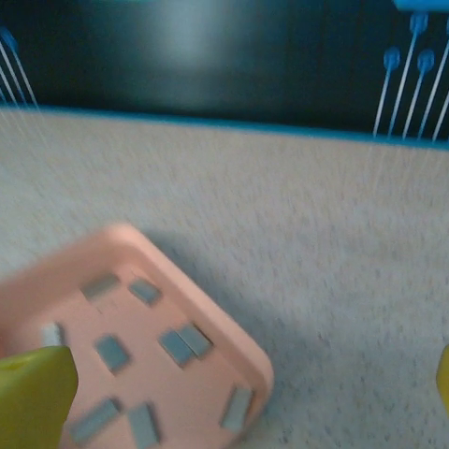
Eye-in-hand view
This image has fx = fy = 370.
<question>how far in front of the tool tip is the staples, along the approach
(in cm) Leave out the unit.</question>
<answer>12.0</answer>
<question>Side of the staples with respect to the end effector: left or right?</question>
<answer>left</answer>
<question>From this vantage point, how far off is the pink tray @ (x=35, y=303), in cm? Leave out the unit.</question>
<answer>26.9</answer>
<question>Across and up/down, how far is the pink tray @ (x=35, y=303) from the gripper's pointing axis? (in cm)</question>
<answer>left by 16.1, down by 9.7</answer>
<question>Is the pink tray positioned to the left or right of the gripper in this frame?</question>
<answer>left</answer>
